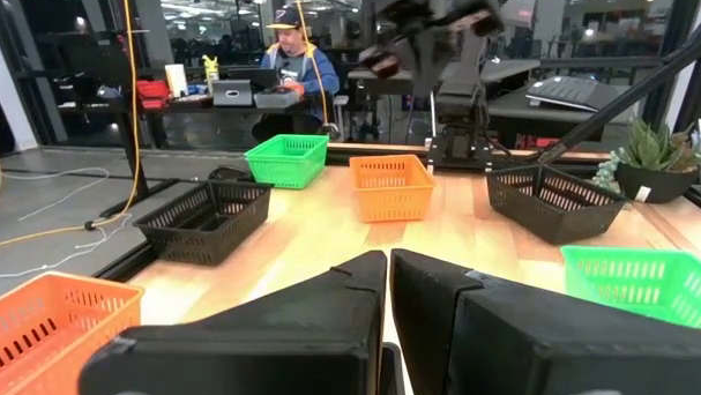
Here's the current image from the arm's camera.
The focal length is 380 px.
The image puts pixel (79, 87) at a depth of 2.09 metres.
The distance from pixel (1, 150) to pixel (79, 87) is 2.36 metres.
Looking at pixel (238, 149) and pixel (109, 188), the camera sits closer to pixel (109, 188).
The front-to-back separation from pixel (681, 17) back to pixel (1, 150) is 0.97 metres.
The scene depth at pixel (7, 206) is 2.65 metres.
Measured from the camera, pixel (99, 256) is 1.99 metres away.
